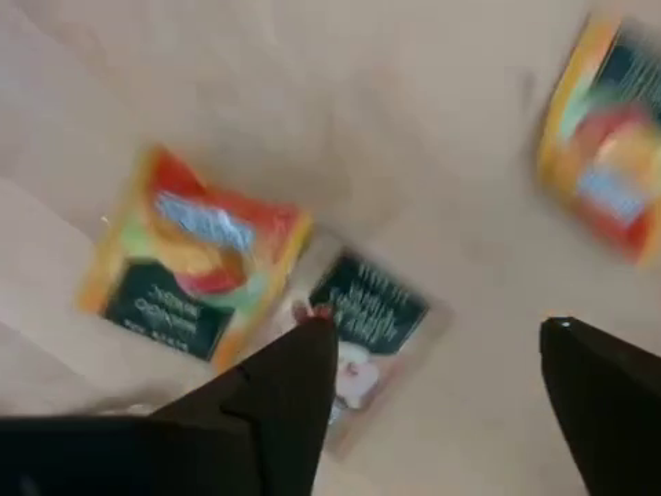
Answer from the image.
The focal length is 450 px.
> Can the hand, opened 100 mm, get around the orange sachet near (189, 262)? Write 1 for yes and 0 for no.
1
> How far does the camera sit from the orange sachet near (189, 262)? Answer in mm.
Close to 166 mm.
